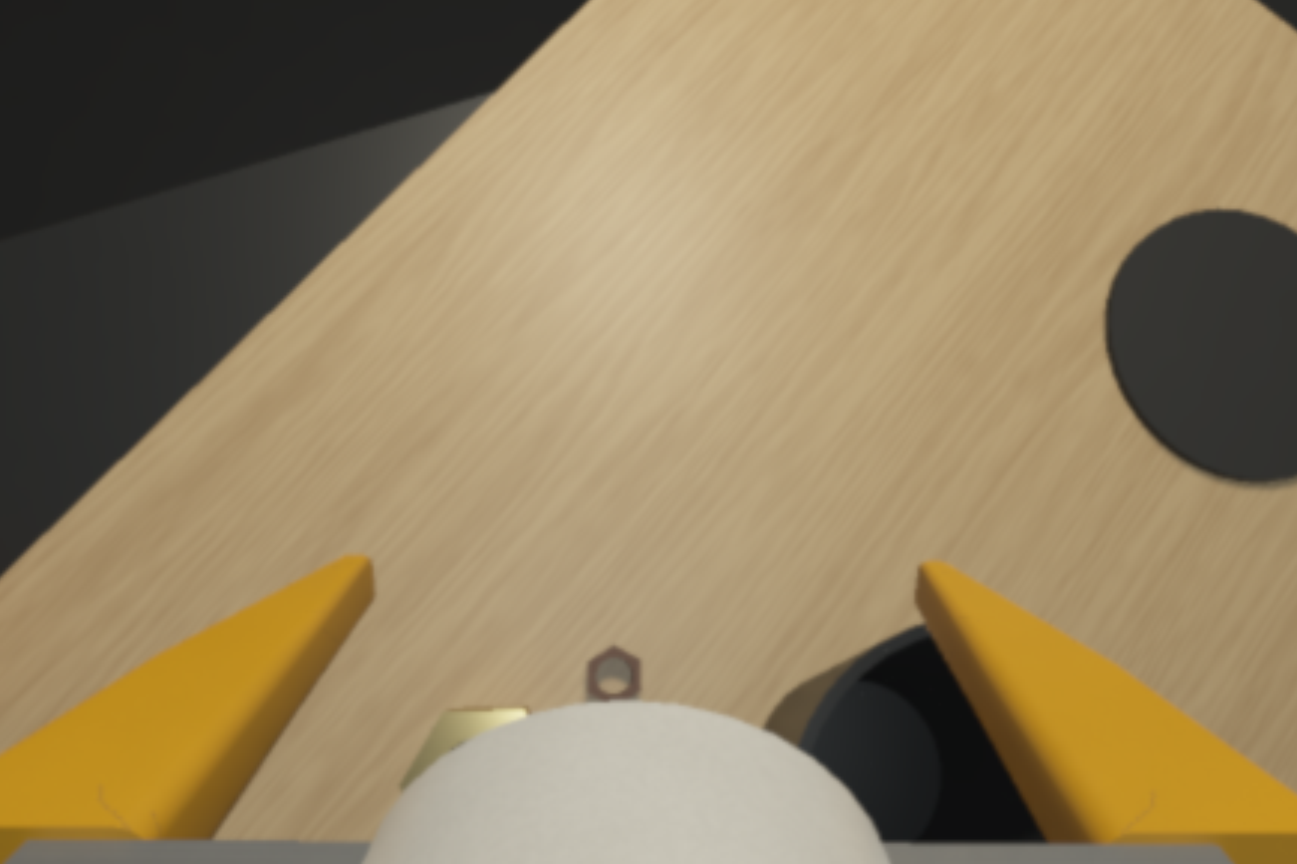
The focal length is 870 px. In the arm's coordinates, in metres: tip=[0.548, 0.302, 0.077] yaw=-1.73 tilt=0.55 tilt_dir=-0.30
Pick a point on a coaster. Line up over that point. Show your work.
Coaster: at (1241, 345)
Spot straight below the gripper: (622, 610)
Error right in the image ~ 0.219 m
Error up in the image ~ 0.097 m
Image right, in the arm's axes = (cos(yaw), sin(yaw)) = (cos(-1.73), sin(-1.73)) = (-0.159, -0.987)
Image up, in the arm's axes = (-sin(yaw), cos(yaw)) = (0.987, -0.159)
Move = error right * image right + error up * image up = 0.219 * (-0.159, -0.987) + 0.097 * (0.987, -0.159) = (0.061, -0.232) m
Goal = tip + move = (0.548, 0.302) + (0.061, -0.232) = (0.609, 0.070) m
Length of the move = sqrt(0.061**2 + (-0.232)**2) = 0.240 m
Lined up to begin with (within 0.02 m)? 0.240 >= 0.02, so no
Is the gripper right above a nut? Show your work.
Nut: at (635, 674)
Spot straight below the gripper: (622, 610)
Error right in the image ~ 0.004 m
Error up in the image ~ -0.020 m
Image right, in the arm's axes = (cos(yaw), sin(yaw)) = (cos(-1.73), sin(-1.73)) = (-0.159, -0.987)
Image up, in the arm's axes = (-sin(yaw), cos(yaw)) = (0.987, -0.159)
Move = error right * image right + error up * image up = 0.004 * (-0.159, -0.987) + (-0.020) * (0.987, -0.159) = (-0.020, -0.001) m
Goal = tip + move = (0.548, 0.302) + (-0.020, -0.001) = (0.528, 0.301) m
Length of the move = sqrt((-0.020)**2 + (-0.001)**2) = 0.02002 m
Lined up (within 0.02 m)? 0.02002 >= 0.02, so no
